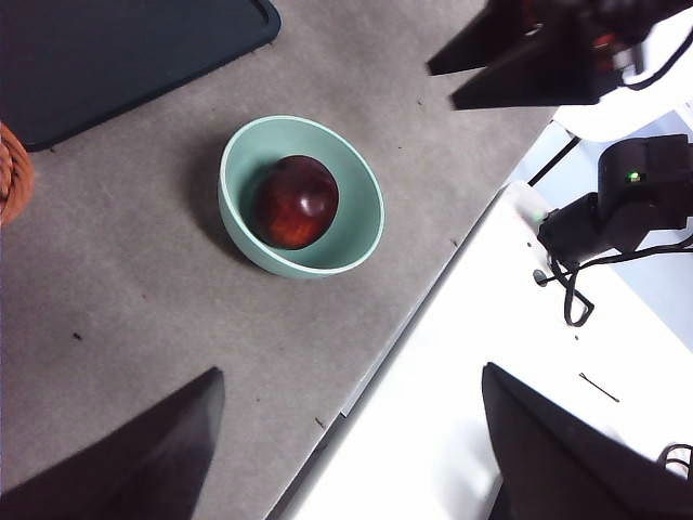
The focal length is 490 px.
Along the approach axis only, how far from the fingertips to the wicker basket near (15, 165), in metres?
0.136 metres
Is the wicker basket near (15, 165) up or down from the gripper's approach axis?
Up
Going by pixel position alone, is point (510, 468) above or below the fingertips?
Below
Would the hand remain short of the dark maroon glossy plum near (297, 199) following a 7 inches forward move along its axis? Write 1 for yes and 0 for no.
1
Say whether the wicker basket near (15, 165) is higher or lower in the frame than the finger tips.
Higher
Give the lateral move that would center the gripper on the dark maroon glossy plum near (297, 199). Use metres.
Left by 0.039 metres
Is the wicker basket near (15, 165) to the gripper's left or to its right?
Left
